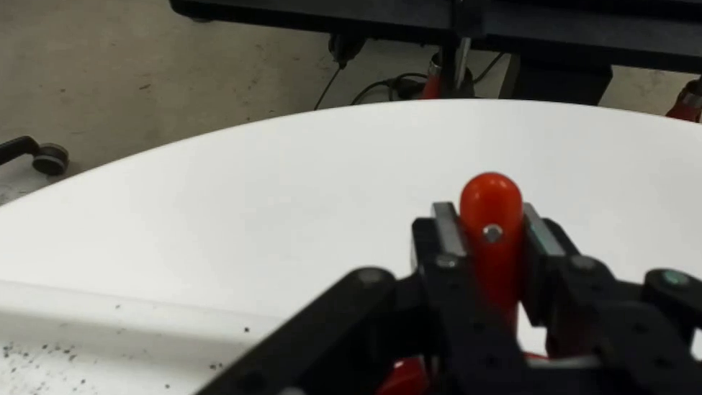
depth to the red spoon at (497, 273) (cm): 15.3
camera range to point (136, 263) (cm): 25.1
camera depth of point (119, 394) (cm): 21.3
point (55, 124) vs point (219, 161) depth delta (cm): 96.7
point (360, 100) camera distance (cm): 127.3
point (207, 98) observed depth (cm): 128.8
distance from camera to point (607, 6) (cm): 34.1
